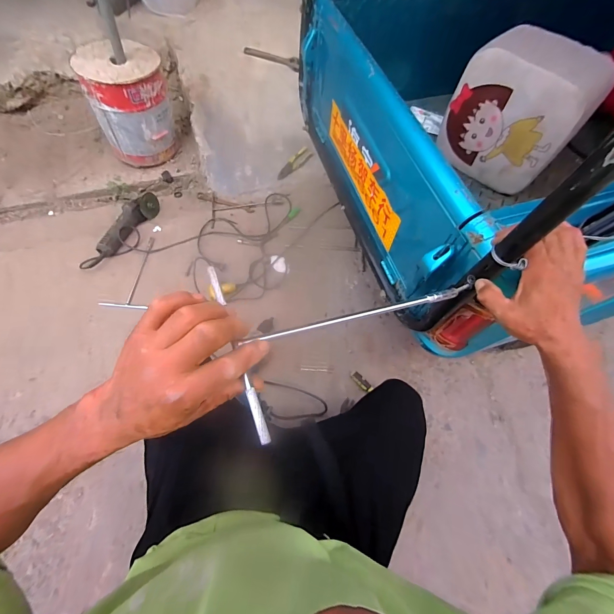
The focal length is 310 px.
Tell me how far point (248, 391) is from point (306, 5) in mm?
934

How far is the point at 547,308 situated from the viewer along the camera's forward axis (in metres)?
0.355

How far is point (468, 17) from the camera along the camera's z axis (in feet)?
2.786

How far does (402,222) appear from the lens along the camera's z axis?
60.6 cm

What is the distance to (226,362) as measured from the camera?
0.264 metres

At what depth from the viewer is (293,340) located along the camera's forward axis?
99.6 cm

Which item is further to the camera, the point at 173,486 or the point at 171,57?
the point at 171,57

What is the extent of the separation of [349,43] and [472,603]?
1.286 m

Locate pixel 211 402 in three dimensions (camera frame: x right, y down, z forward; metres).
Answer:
(-0.085, 0.085, 0.281)

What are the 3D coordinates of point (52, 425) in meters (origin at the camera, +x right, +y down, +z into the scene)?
(-0.225, 0.105, 0.279)

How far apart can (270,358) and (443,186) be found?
67.4 centimetres

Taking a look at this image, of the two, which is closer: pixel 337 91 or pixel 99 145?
pixel 337 91

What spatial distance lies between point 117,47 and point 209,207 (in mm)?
592

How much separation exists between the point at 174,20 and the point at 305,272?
1427 mm

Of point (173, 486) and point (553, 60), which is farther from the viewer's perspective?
point (553, 60)

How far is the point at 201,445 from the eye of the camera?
55.2cm

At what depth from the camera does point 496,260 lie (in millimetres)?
377

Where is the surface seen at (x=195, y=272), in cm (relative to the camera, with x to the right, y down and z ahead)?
(-40.0, -12.2, 112.5)

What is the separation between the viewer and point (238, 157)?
4.741ft

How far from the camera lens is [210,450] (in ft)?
1.798

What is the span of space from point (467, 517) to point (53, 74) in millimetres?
2408

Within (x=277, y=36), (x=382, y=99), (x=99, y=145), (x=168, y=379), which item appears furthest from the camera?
(x=277, y=36)

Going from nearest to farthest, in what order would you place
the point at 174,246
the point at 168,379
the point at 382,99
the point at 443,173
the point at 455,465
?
the point at 168,379 → the point at 443,173 → the point at 382,99 → the point at 455,465 → the point at 174,246
